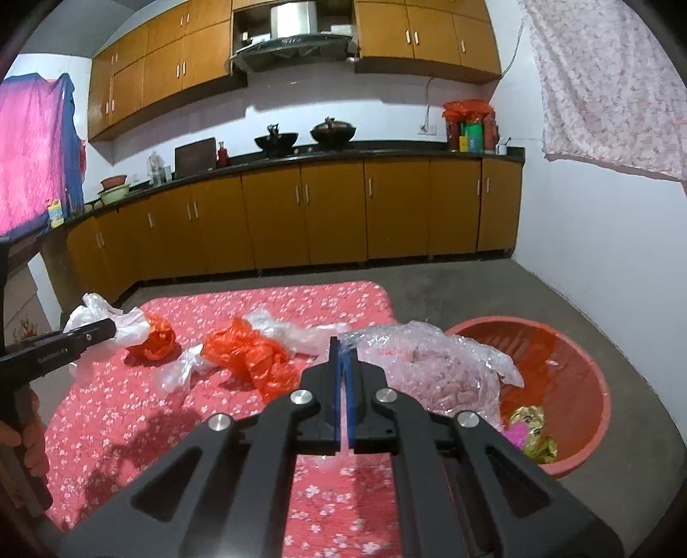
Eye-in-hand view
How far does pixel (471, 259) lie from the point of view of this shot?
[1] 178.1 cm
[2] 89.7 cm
1
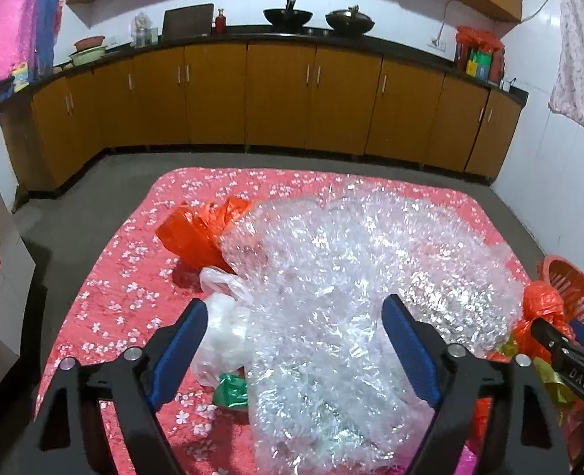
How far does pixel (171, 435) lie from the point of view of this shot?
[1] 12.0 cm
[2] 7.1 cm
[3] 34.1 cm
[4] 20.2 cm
1
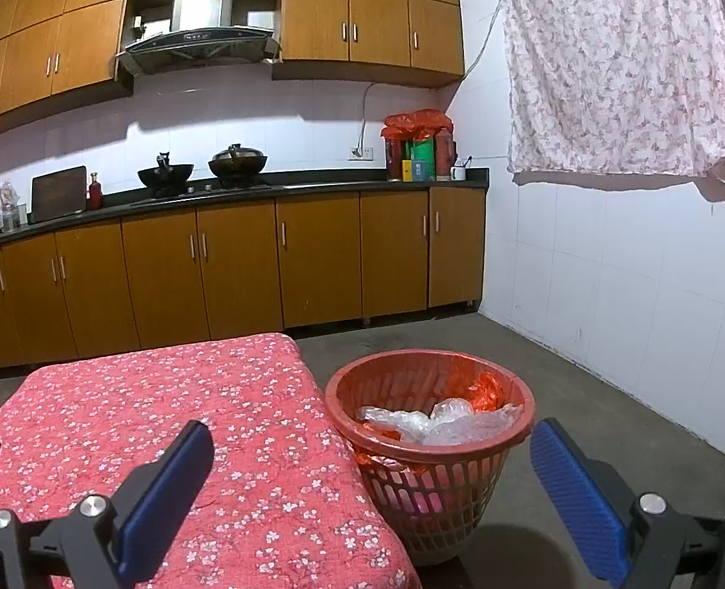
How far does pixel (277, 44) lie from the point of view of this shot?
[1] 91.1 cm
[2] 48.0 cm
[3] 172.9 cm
3
